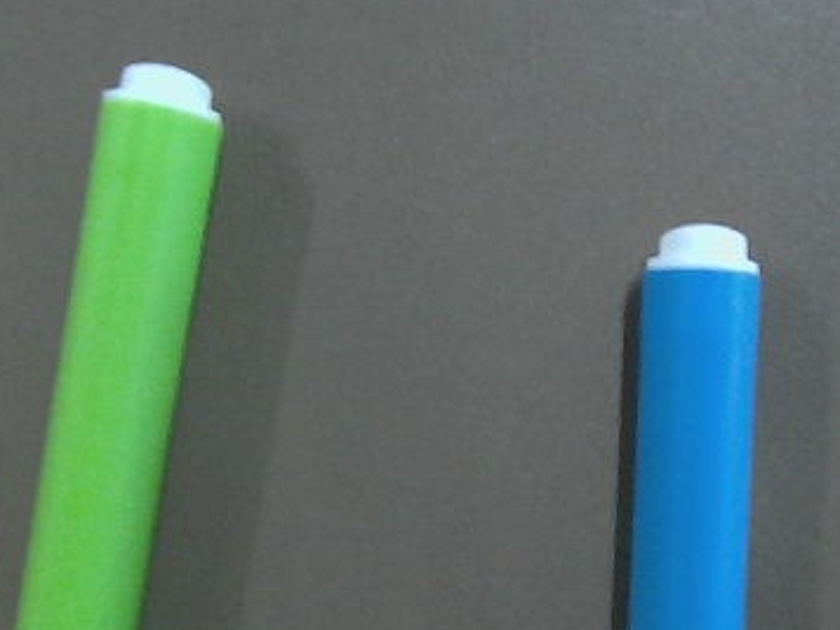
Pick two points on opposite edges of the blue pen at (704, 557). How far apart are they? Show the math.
Actual size ≈ 1.5 cm
Opposite edges: (631, 554), (746, 559)
Size in the image = √((746 − 631)² + (559 − 554)²) = 115 px
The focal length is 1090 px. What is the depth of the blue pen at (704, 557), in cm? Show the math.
Distance from the camera = focal length × actual size / size in the image = 1090 × 1.5 / 115 = 14.2 cm
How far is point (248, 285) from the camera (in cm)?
15.4
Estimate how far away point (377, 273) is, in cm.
15.5
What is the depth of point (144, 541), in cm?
14.5
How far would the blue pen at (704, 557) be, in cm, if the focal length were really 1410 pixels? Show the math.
Distance from the camera = focal length × actual size / size in the image = 1410 × 1.5 / 115 = 18.4 cm
